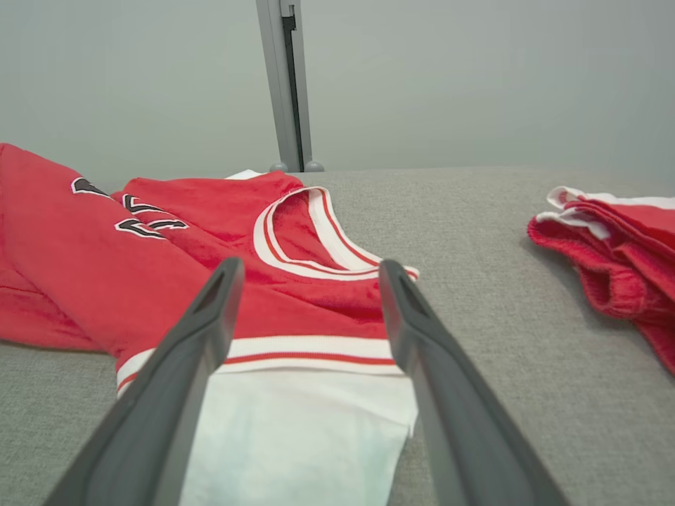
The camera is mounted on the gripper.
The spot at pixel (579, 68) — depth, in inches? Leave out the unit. 21.4
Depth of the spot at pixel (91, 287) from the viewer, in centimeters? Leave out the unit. 19.6
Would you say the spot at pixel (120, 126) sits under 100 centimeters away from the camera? yes
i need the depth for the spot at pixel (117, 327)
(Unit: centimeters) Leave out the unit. 17.9
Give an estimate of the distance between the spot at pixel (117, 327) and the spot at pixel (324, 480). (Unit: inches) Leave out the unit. 5.2
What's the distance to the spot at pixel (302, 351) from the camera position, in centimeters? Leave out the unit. 17.2
